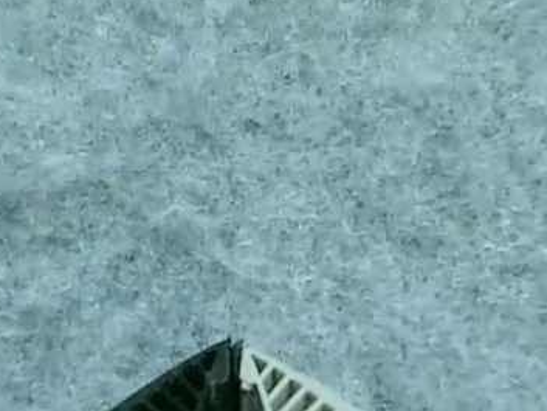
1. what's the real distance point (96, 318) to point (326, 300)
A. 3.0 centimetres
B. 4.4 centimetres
B.
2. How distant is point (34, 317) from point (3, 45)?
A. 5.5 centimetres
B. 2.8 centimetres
A.
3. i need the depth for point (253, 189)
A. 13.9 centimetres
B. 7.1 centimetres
A.
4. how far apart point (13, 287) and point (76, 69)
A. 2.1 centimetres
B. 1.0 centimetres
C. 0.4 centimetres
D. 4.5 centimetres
D.
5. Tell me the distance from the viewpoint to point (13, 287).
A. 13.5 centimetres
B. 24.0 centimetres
A.
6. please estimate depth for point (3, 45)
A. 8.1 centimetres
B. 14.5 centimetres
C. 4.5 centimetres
B.
